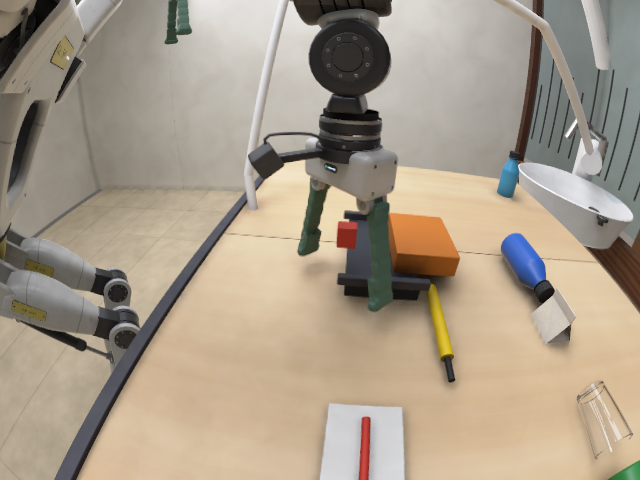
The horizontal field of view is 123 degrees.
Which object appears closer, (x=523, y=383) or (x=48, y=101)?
(x=523, y=383)

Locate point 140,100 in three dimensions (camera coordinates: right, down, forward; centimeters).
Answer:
(-172.3, -133.9, 229.4)

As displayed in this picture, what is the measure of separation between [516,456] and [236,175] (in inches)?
107.73

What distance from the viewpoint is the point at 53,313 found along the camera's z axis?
471mm

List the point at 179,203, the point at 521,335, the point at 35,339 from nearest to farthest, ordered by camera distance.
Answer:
the point at 521,335 → the point at 35,339 → the point at 179,203

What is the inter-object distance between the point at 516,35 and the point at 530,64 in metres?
0.744

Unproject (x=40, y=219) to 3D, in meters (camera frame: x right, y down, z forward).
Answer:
(-2.757, -0.202, 2.030)

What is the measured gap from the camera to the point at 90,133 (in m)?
2.499

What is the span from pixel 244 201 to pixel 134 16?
281.2cm

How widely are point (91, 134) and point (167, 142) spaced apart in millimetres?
1110

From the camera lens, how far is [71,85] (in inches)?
23.28

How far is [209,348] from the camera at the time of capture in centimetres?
30.4

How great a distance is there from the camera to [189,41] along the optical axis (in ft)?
6.540

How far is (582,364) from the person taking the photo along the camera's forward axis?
0.259m

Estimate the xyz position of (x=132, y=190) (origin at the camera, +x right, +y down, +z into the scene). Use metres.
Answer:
(-2.042, -0.539, 2.786)

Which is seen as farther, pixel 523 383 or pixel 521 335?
pixel 521 335

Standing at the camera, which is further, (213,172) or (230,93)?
(213,172)

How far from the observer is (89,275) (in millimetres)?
693

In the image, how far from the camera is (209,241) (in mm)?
481

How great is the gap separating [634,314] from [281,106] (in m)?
2.464

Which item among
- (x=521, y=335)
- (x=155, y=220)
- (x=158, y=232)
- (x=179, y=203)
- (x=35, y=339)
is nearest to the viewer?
(x=521, y=335)

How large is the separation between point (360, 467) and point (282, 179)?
0.671m

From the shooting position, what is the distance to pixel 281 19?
480 millimetres
